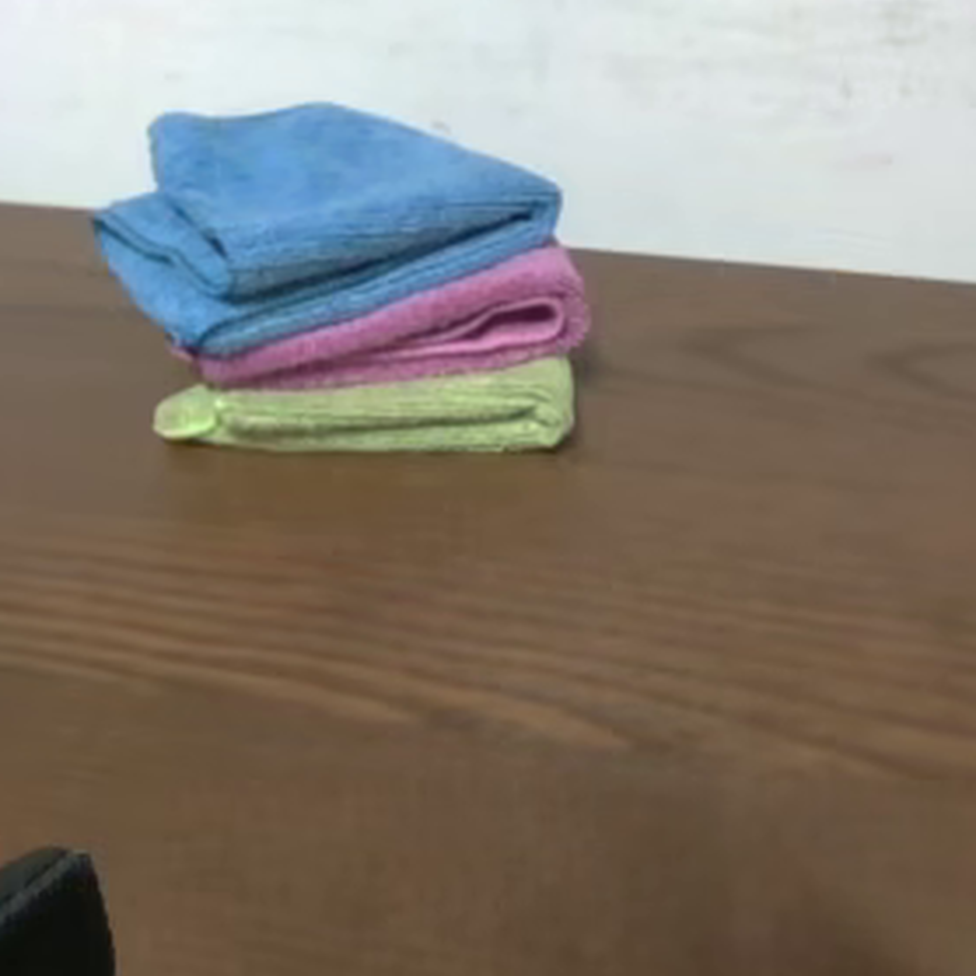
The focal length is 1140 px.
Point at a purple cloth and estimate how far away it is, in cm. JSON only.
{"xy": [498, 320], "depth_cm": 44.8}
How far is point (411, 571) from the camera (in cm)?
38.0
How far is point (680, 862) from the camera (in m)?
0.287
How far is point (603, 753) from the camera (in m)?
0.316
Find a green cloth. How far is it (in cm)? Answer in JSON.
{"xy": [498, 411], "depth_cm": 43.2}
